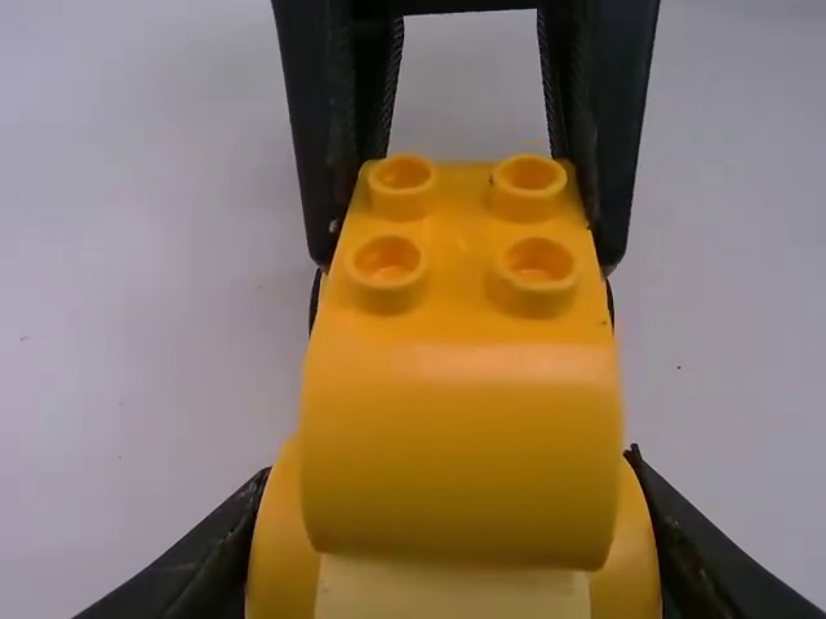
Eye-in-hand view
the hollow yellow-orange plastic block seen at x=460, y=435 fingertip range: 1.9 inches
